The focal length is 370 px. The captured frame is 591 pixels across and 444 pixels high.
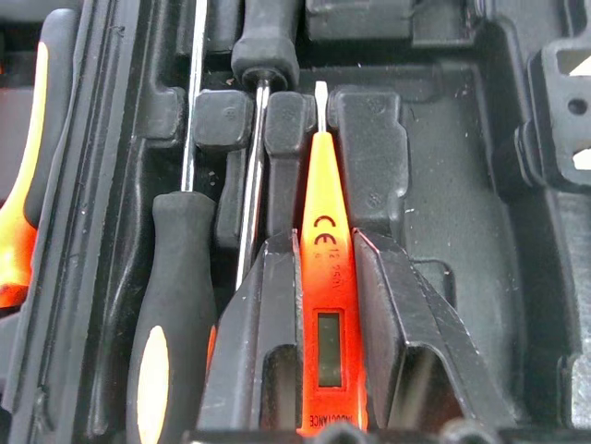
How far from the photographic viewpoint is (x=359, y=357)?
0.291ft

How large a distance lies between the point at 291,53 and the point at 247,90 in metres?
0.02

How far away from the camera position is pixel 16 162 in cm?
11.7

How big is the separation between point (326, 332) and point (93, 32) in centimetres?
11.9

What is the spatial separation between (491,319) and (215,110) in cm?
10.7

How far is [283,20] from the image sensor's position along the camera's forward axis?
118 mm

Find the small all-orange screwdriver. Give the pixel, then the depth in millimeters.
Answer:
[328, 277], 95 millimeters

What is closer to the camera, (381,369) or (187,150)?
(381,369)

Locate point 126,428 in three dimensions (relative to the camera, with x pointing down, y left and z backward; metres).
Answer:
(0.055, 0.045, -0.097)

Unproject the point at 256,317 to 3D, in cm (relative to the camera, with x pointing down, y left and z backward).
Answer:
(1.7, 0.7, -6.6)

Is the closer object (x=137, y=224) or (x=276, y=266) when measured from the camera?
(x=276, y=266)

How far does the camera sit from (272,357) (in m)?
0.06

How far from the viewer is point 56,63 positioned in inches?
4.61

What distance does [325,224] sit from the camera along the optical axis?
0.325 ft

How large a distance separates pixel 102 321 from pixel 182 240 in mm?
31

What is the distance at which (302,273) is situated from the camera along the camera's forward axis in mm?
96

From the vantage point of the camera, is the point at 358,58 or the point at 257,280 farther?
the point at 358,58

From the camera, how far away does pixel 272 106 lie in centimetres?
11.2
